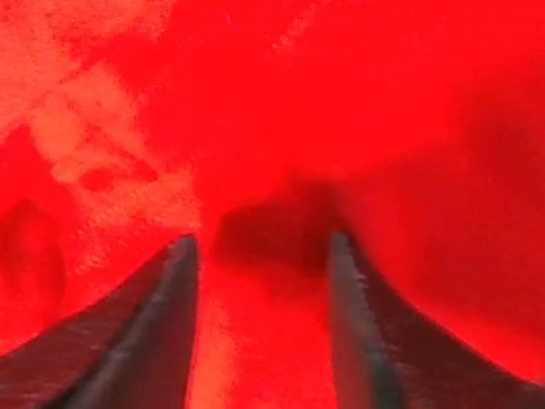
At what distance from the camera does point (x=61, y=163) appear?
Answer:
15.6 cm
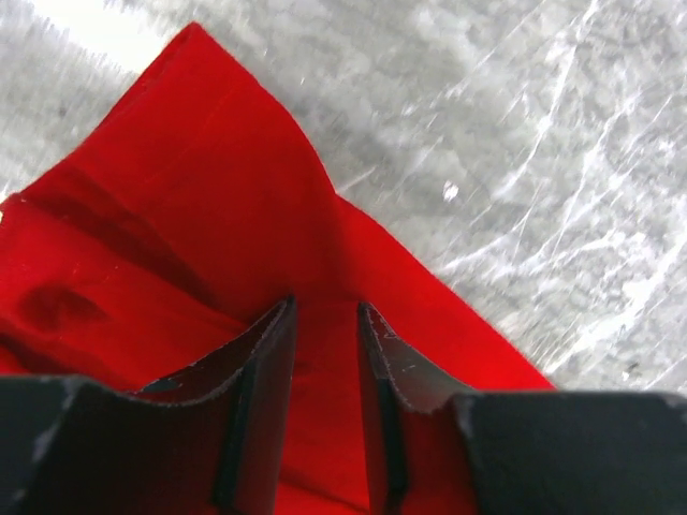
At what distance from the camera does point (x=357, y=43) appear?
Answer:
13.3 cm
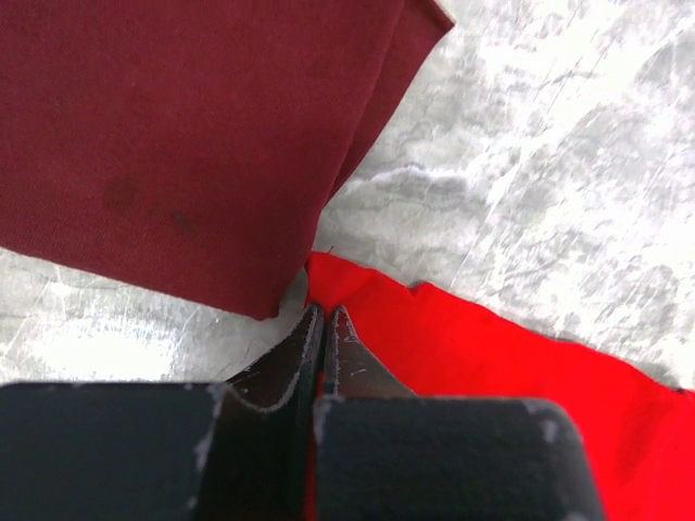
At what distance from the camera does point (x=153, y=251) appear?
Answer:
12.7 cm
